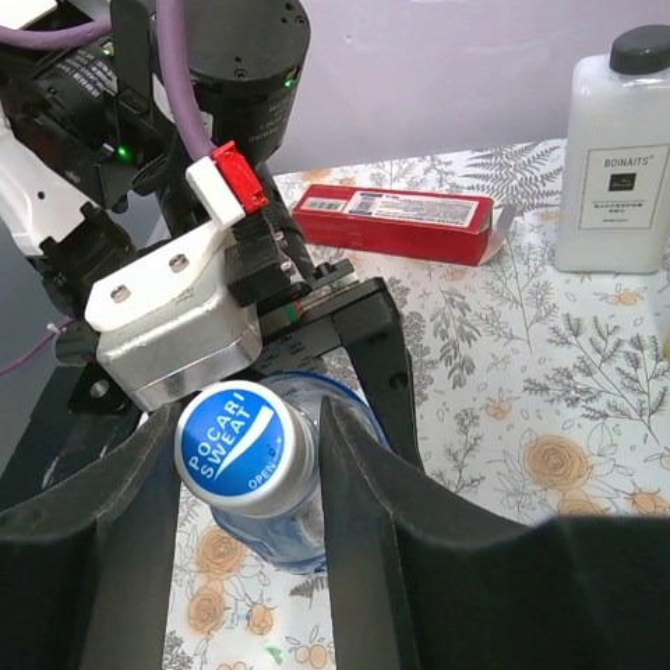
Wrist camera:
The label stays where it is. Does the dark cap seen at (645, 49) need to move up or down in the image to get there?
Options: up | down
down
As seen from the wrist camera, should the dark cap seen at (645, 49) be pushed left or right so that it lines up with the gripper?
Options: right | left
left
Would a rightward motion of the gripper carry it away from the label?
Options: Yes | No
No
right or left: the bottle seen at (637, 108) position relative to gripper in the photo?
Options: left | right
right
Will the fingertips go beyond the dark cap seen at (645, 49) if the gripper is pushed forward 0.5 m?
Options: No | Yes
Yes
